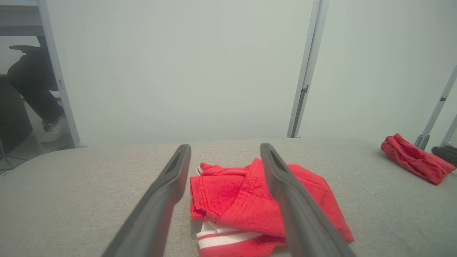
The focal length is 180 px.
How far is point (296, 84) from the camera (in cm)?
80.4
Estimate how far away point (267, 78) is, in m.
0.764
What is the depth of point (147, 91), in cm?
68.1
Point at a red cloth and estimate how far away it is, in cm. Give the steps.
Pixel: (421, 169)
Edge pixels: (409, 171), (422, 150)
Size in pixels = √((422 - 409)² + (171 - 150)²) = 25 px
True size ≈ 5.7 cm
Depth = focal length · true size / size in pixels = 180 · 5.7 / 25 = 41.0 cm
